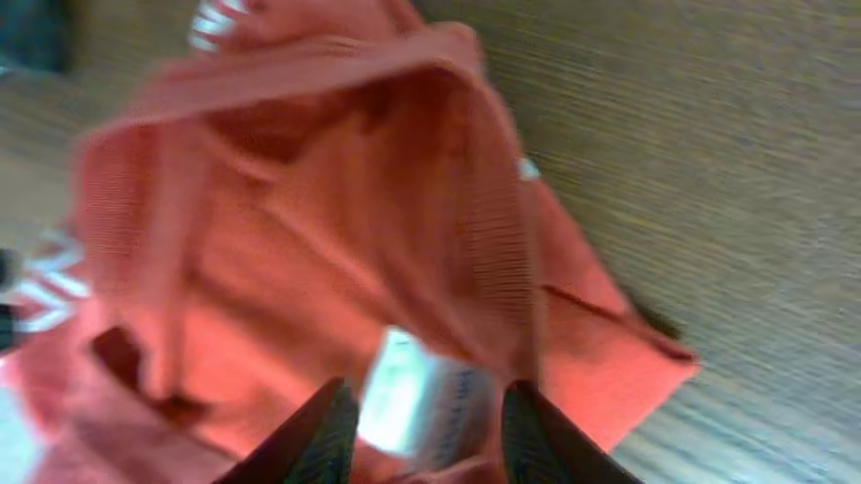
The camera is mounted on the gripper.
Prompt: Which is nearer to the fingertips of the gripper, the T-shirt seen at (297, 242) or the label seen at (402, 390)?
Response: The label

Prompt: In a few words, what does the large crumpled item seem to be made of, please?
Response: Soft fabric, perhaps cotton.

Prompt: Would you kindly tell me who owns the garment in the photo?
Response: Can't tell from the photo.

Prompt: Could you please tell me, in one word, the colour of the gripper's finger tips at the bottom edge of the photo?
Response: Black

